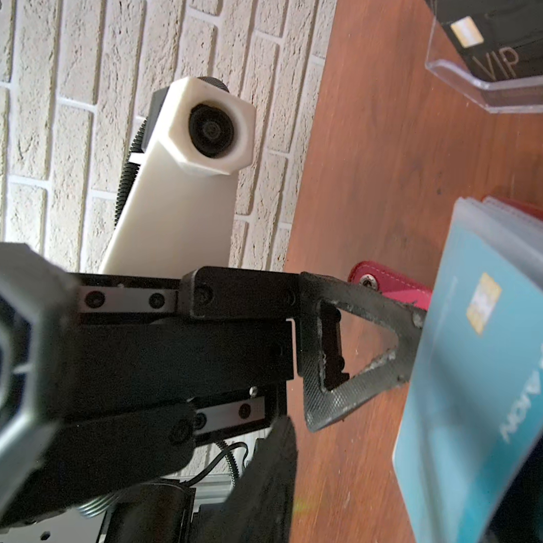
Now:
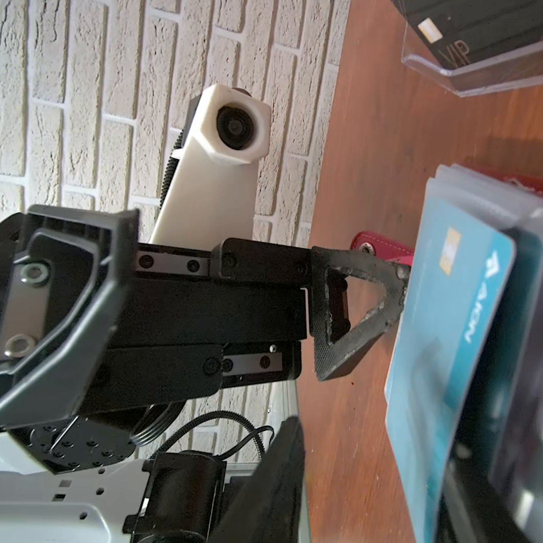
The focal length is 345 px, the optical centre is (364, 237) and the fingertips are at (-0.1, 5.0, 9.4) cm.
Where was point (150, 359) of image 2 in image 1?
[100, 435]
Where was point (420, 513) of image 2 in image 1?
out of view
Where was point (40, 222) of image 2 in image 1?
out of view
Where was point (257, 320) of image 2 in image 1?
[235, 364]
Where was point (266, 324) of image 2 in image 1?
[247, 367]
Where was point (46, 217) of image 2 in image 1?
out of view
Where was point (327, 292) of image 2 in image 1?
[319, 328]
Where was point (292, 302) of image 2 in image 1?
[277, 337]
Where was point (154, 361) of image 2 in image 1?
[105, 436]
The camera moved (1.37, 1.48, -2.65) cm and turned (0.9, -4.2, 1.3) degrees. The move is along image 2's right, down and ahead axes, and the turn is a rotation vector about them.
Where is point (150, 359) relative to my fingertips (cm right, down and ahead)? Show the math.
Same point in image 1: (100, 435)
Lens distortion: small
With the camera's turn undone = (100, 435) rotated by (-0.9, 4.2, -1.3) degrees = (140, 437)
Parallax in y = 437 - 359 = 78 px
Pixels from centre = 437 - 237 = 200 px
Depth = (focal length * move down - pixels from centre * move ahead) / parallax = (345 * 1.48 - 200 * (-2.65)) / 78 = (510.6 - (-530)) / 78 = 1040.6 / 78 = 13.3 cm
Right of the camera ≈ -8.2 cm
Down from the camera ≈ 4.4 cm
From the fingertips = (right, down, depth) - fingertips = (-8.2, 4.4, 13.3) - (-0.1, 5.0, 9.4) = (-8.1, -0.6, 3.9) cm
Between the fingers? no
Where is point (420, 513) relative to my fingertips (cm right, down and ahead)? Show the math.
Same point in image 1: out of view, so can't triangulate
Depth by eye ≈ 8.4 cm
Right of the camera ≈ 1.4 cm
Down from the camera ≈ 6.3 cm
From the fingertips = (right, down, depth) - fingertips = (1.4, 6.3, 8.4) - (-0.1, 5.0, 9.4) = (1.5, 1.3, -1.0) cm
Between the fingers? yes
